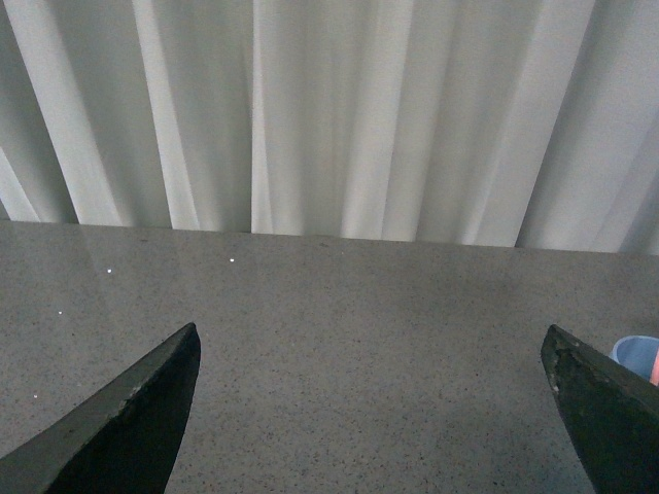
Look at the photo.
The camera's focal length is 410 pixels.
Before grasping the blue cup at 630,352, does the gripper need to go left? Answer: No
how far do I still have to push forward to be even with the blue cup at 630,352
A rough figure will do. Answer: Roughly 7 in.
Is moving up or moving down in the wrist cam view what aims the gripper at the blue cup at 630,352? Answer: Move down in the image.
